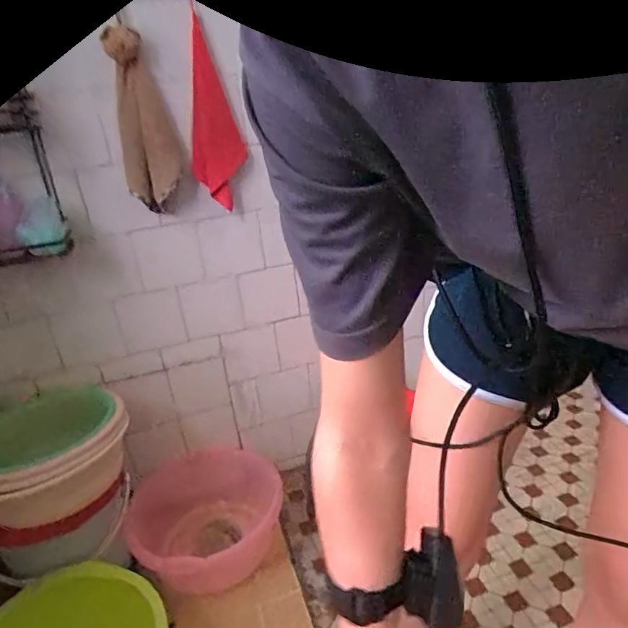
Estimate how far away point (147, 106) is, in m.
1.08
